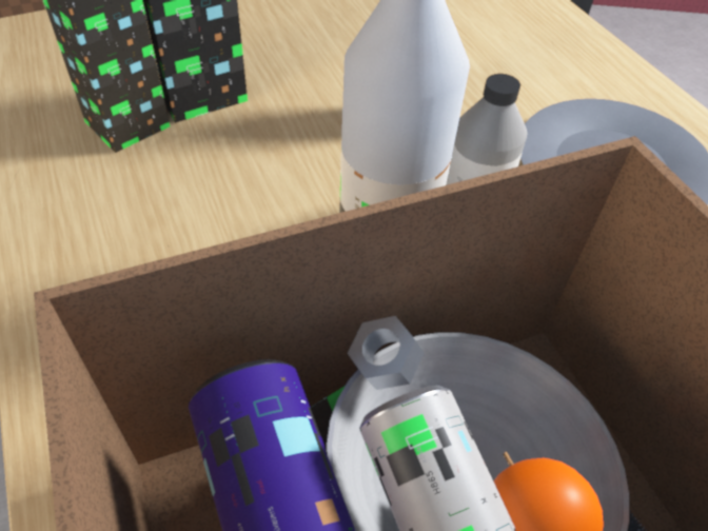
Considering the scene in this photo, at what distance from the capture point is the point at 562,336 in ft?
1.861

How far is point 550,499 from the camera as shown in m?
0.331

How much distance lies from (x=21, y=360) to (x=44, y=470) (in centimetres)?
11.0

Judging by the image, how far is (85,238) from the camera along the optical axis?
0.648 metres

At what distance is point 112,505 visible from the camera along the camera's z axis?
34.9cm

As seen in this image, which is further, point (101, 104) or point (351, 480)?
point (101, 104)

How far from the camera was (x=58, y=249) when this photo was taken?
0.638m

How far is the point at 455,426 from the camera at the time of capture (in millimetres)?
327

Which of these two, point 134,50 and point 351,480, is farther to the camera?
point 134,50

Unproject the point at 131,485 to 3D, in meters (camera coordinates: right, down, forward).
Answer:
(-0.152, 0.150, 0.434)

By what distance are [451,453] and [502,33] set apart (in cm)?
75.3

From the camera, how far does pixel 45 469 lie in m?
0.494

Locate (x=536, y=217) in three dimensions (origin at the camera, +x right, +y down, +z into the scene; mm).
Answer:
(124, -33, 448)

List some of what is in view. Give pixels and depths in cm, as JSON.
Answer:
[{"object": "nut", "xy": [373, 340], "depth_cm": 41.8}]

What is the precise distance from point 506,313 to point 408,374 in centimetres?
16.8

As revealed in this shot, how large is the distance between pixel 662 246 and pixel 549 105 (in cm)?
40.7

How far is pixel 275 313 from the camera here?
1.366ft
